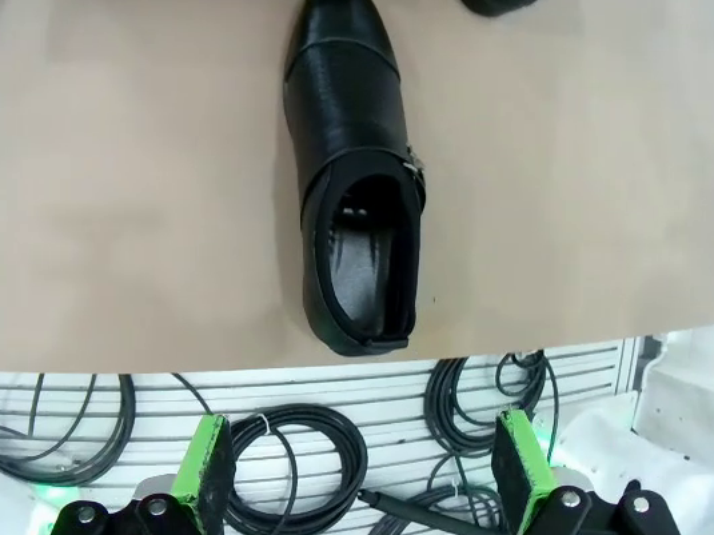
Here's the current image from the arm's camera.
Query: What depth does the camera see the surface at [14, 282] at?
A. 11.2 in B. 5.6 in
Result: A
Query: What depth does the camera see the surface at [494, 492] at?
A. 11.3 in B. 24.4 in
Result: B
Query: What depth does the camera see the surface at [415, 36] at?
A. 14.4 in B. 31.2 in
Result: A
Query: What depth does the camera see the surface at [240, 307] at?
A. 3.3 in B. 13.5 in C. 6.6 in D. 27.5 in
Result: B
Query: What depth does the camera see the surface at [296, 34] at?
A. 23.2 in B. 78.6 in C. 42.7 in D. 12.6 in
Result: D
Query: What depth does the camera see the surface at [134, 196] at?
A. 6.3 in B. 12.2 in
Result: B
